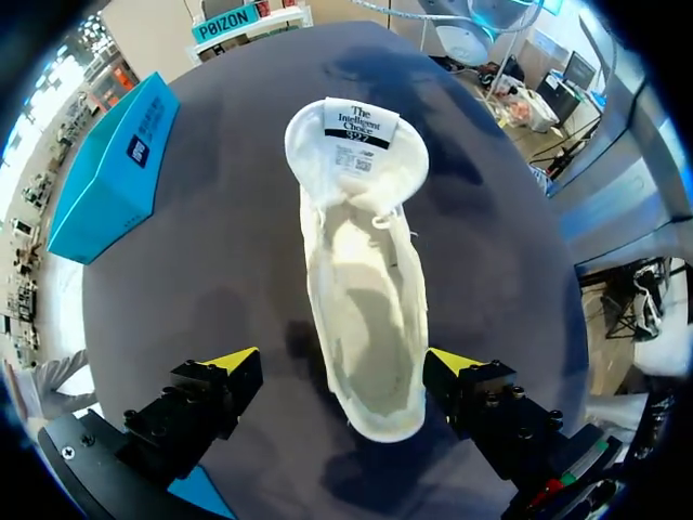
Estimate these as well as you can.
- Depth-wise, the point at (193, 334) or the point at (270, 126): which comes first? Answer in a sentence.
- Of the point at (193, 334) and the point at (270, 126), nearest the camera position is the point at (193, 334).
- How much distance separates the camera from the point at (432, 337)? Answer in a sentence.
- By my estimate, the point at (432, 337) is 22.4 cm from the camera.
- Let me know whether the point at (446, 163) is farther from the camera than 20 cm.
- yep
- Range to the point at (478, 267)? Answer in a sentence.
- From where the picture was taken, the point at (478, 267) is about 24.0 cm away.
